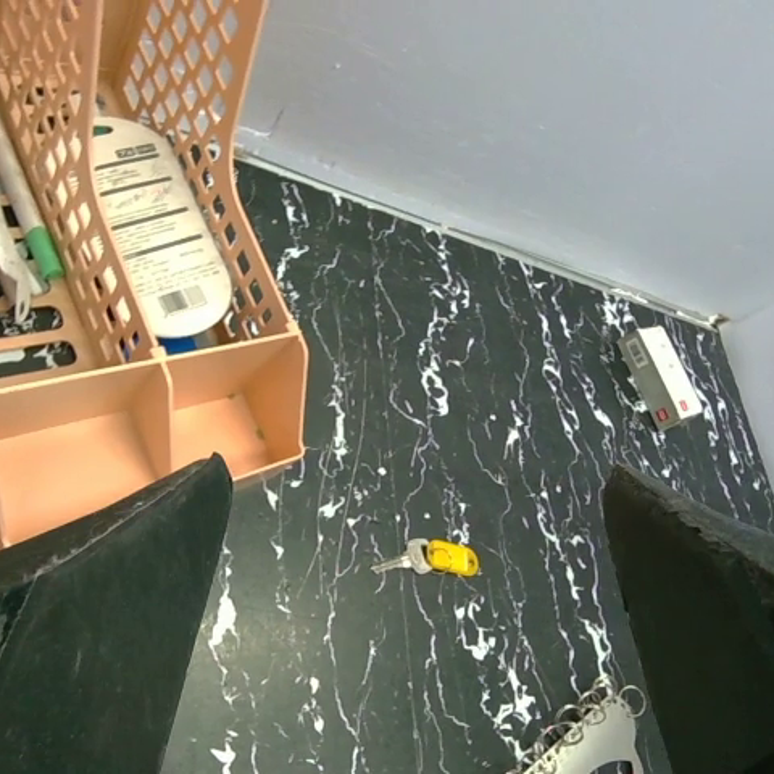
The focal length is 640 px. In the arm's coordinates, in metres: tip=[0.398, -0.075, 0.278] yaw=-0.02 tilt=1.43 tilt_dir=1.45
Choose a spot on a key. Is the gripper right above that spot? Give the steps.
Key: at (411, 560)
Spot straight below the gripper: (129, 628)
Offset right in the picture ≈ 0.178 m
Offset up in the picture ≈ 0.066 m
Picture right, in the arm's axes = (cos(yaw), sin(yaw)) = (cos(-0.02), sin(-0.02)) = (1.000, -0.020)
Picture up, in the arm's axes = (-sin(yaw), cos(yaw)) = (0.020, 1.000)
Move = offset right · picture right + offset up · picture up = 0.178 · (1.000, -0.020) + 0.066 · (0.020, 1.000) = (0.179, 0.062) m
Goal = tip + move = (0.398, -0.075) + (0.179, 0.062) = (0.577, -0.013) m
Distance to move = √(0.179² + 0.062²) = 0.189 m
Lined up (within 0.02 m)? 0.189 ≥ 0.02, so no
